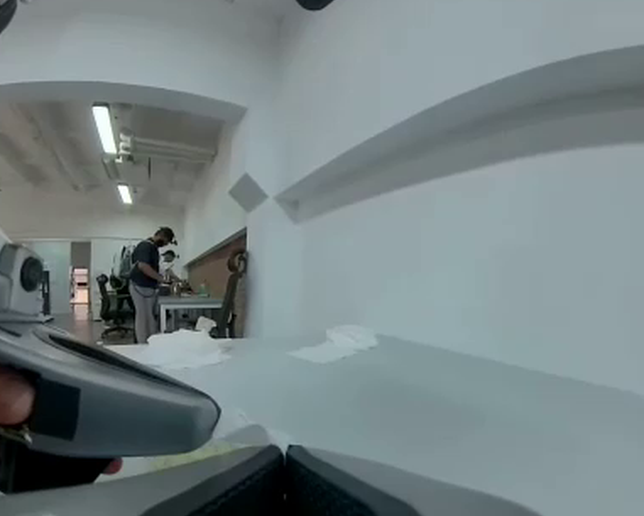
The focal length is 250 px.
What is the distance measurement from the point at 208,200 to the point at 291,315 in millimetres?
2784

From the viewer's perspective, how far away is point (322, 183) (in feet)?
4.396

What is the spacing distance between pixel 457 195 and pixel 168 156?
3743 mm

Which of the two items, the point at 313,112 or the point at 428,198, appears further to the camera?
the point at 313,112

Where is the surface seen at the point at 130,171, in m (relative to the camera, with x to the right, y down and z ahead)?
(-3.437, -1.780, 4.077)

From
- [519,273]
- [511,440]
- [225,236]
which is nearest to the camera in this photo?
[511,440]

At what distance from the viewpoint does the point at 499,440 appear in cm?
25.6

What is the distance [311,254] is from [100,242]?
5.883 m

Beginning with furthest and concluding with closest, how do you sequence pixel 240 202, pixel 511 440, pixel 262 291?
pixel 240 202
pixel 262 291
pixel 511 440

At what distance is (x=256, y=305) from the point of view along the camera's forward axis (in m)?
1.585

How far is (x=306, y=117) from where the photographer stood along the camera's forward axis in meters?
1.316

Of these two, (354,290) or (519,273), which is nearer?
(519,273)

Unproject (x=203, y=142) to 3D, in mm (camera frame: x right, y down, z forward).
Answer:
(-1710, -1793, 3612)

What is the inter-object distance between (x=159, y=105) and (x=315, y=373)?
193.2cm

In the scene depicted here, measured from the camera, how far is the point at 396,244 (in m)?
0.970

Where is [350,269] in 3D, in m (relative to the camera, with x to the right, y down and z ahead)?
(0.130, 0.051, 1.166)

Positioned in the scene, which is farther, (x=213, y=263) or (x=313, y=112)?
(x=213, y=263)

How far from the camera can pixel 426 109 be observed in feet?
2.373

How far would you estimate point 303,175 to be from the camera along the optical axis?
4.242 ft

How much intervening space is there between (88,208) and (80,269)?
55.70 inches

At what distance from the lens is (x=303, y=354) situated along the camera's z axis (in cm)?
63.8

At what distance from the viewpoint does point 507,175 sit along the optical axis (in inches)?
25.80

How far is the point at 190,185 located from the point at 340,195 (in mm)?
4902
